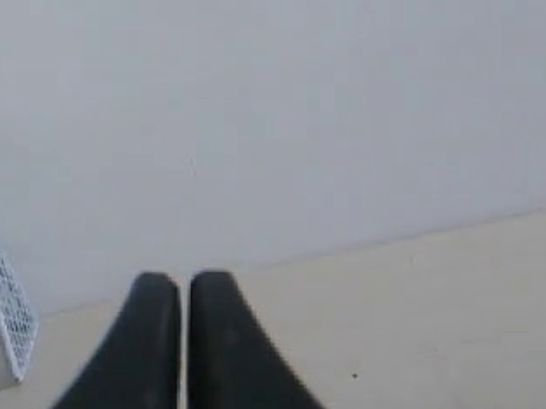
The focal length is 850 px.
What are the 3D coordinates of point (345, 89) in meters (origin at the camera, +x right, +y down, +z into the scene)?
(0.057, -0.089, 0.665)

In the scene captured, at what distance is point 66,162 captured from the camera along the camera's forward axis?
2.186 feet

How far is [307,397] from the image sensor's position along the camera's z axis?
0.290ft

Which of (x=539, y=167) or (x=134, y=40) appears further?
(x=539, y=167)

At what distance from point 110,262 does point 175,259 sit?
54 millimetres

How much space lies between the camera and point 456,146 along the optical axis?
69.3 cm

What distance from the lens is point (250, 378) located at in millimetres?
89

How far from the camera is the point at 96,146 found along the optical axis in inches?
26.13

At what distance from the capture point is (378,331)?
1.996 ft

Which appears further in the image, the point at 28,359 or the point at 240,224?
the point at 240,224

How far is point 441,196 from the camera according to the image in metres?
0.710

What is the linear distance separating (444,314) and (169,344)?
0.538m

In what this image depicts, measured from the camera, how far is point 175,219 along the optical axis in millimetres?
695

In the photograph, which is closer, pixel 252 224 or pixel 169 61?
pixel 169 61

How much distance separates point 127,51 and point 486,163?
29.8cm

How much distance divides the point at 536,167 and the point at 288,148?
0.650ft

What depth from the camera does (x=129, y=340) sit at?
0.095 meters

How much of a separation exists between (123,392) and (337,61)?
0.588 m

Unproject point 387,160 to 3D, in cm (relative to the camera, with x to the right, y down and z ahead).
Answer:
(9.1, -3.6, 69.2)

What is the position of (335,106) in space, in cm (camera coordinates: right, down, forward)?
(4.9, -7.6, 67.0)

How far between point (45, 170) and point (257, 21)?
0.205 m
